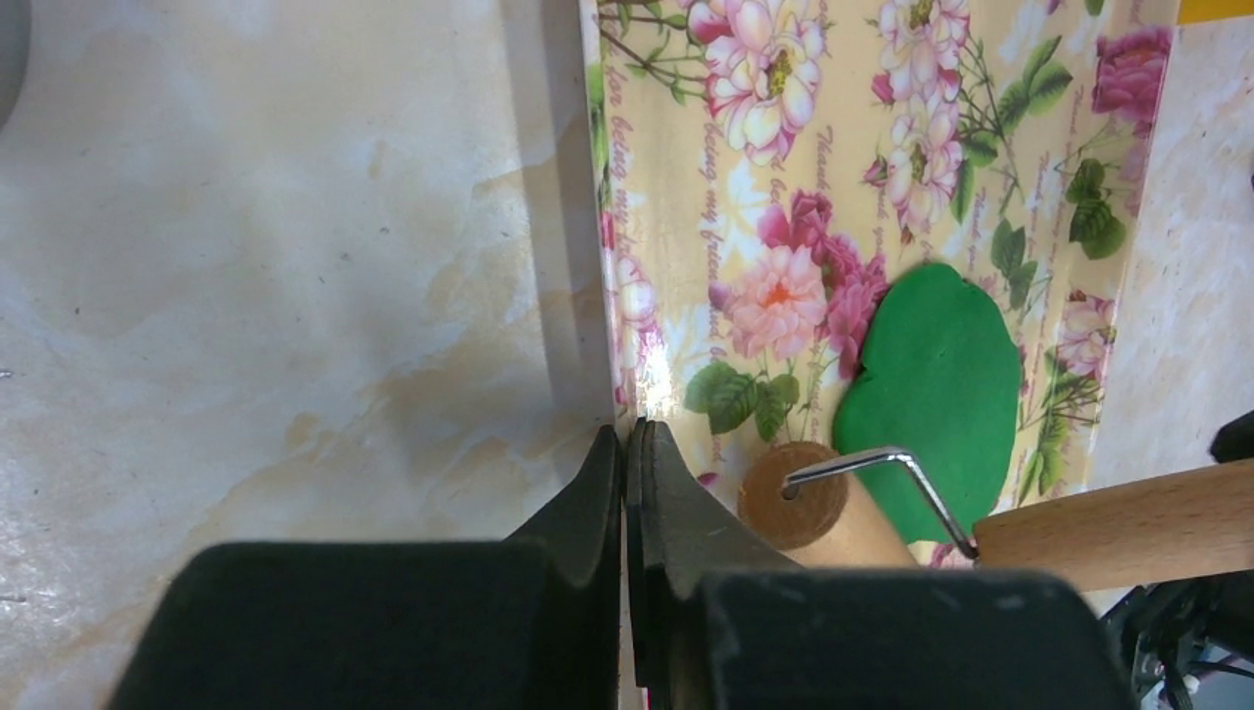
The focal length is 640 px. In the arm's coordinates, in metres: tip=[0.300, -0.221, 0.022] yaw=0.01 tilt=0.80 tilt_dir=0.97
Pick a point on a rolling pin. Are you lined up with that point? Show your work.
Rolling pin: at (1160, 528)
Where the gripper would land if lowered vertically: (624, 429)
Error right in the picture ≈ 0.099 m
Error up in the picture ≈ -0.019 m
Picture right, in the arm's axes = (cos(yaw), sin(yaw)) = (cos(0.01), sin(0.01)) = (1.000, 0.010)
Picture up, in the arm's axes = (-sin(yaw), cos(yaw)) = (-0.010, 1.000)
Move = error right * picture right + error up * picture up = 0.099 * (1.000, 0.010) + (-0.019) * (-0.010, 1.000) = (0.099, -0.018) m
New position = tip + move = (0.300, -0.221) + (0.099, -0.018) = (0.399, -0.239) m
Length of the move = sqrt(0.099^2 + (-0.018)^2) = 0.101 m
Lined up (within 0.02 m)? 0.101 >= 0.02, so no
